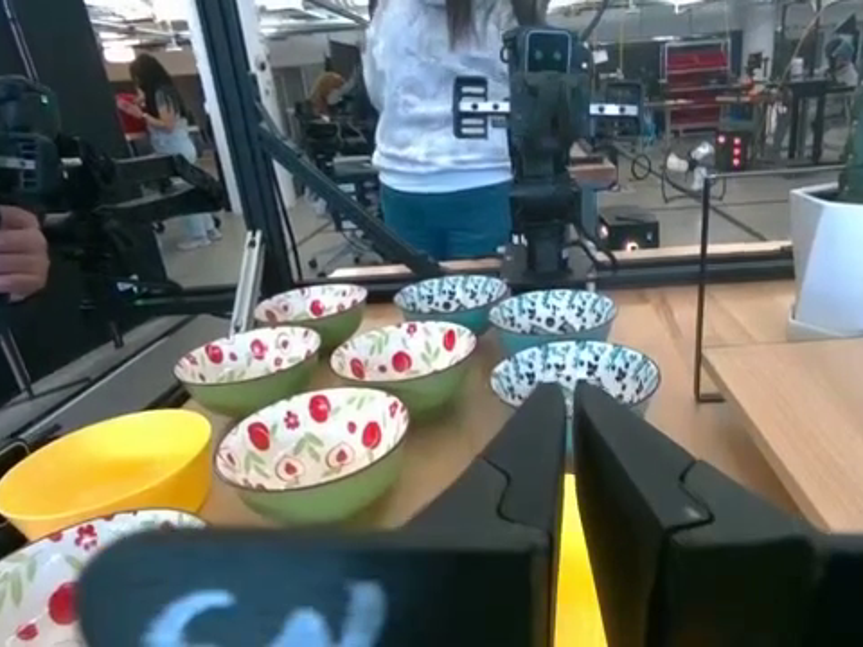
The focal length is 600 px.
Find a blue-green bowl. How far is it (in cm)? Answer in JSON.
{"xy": [552, 315], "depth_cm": 59.5}
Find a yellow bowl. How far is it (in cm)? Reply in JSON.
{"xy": [128, 464], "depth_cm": 41.7}
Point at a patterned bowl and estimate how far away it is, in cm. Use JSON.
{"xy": [403, 358], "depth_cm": 54.1}
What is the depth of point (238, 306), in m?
0.72
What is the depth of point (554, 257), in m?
0.72
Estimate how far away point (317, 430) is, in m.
0.42
